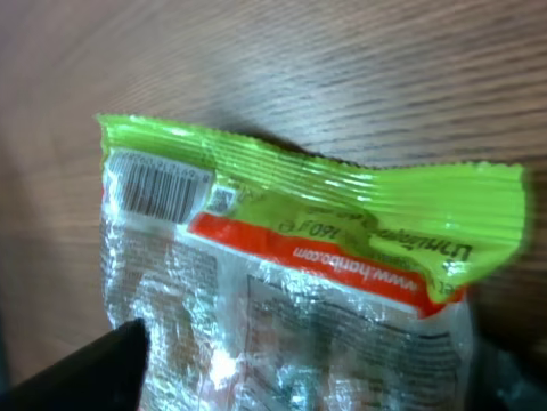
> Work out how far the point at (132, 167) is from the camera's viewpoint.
It's roughly 12.2 cm from the lens.
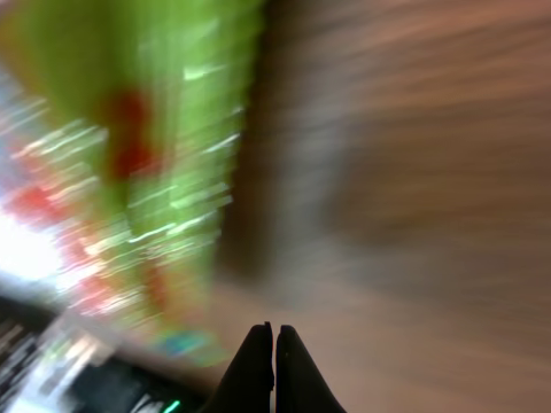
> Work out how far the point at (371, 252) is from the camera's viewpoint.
It's roughly 9.1 cm from the lens.
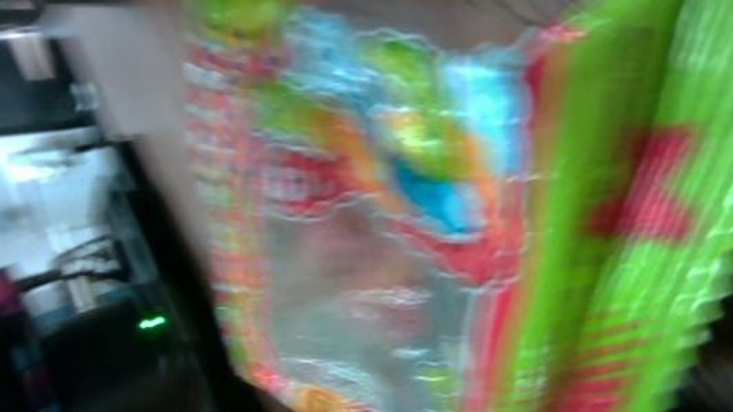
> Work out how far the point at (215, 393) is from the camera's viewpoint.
It's roughly 25.3 cm from the lens.
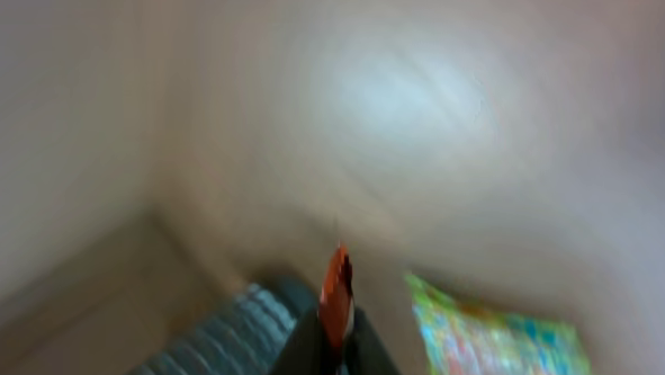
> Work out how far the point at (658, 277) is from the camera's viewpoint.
It's roughly 20.6 cm from the lens.
